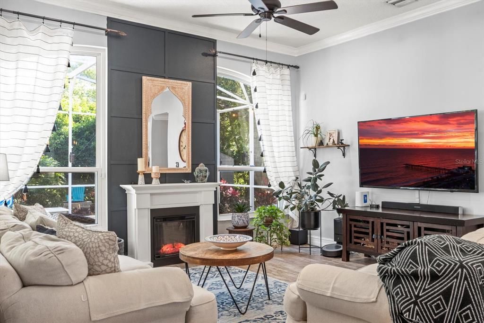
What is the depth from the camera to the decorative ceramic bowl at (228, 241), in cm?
330.9
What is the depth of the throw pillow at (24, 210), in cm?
322.7
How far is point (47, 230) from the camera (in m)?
2.641
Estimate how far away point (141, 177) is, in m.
4.727
